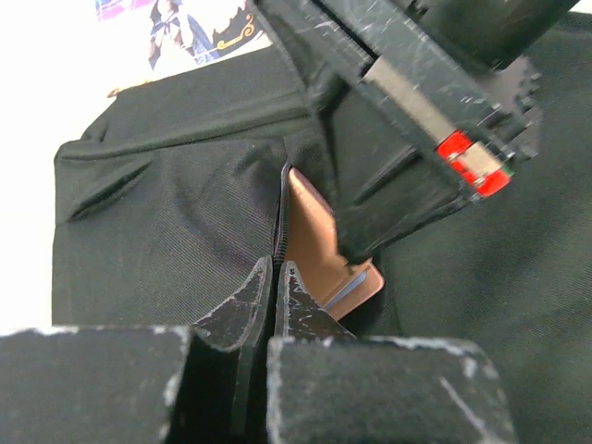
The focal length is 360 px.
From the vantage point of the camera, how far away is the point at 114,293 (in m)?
0.222

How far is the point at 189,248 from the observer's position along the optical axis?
0.672 ft

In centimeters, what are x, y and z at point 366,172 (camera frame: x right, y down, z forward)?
(2.8, -2.0, 14.1)

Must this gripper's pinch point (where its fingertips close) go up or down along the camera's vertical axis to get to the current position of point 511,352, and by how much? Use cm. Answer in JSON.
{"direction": "down", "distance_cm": 4.9}

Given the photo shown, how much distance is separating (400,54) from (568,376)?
0.604ft

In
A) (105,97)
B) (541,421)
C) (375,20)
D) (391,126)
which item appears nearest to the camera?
(375,20)

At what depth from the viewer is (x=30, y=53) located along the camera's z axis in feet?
1.165

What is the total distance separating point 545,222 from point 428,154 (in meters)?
0.131

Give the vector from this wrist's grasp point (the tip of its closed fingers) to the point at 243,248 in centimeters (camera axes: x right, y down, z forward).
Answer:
(-2.1, -0.5, 4.5)

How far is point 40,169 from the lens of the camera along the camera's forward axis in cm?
33.3

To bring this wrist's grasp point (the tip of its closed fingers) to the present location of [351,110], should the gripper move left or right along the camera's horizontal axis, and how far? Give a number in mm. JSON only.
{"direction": "right", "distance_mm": 27}

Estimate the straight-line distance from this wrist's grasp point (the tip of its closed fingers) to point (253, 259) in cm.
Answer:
4.3

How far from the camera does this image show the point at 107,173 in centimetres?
25.5

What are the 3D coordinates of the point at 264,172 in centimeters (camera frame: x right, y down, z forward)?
(-1.8, -3.0, 21.2)

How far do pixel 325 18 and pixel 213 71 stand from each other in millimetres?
181

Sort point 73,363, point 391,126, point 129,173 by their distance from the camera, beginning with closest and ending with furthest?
1. point 73,363
2. point 391,126
3. point 129,173

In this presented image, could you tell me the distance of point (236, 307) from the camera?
0.092 metres

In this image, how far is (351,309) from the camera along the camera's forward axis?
0.190 m

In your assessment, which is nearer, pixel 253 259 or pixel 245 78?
pixel 253 259

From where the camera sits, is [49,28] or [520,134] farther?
[49,28]

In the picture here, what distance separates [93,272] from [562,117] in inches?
11.46

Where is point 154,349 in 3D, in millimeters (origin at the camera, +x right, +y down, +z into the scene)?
(-13, 11, 33)

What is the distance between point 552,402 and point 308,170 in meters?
0.174

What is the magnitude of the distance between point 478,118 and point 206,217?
0.510 ft

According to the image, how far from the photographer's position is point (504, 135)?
0.307 ft

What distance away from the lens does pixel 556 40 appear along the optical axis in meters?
0.191
